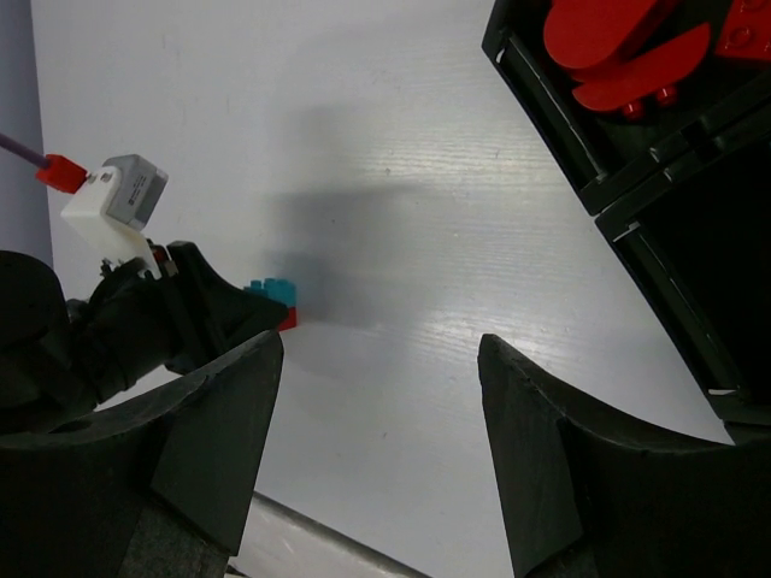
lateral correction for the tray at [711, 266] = Right.
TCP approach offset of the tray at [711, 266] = 83 mm.
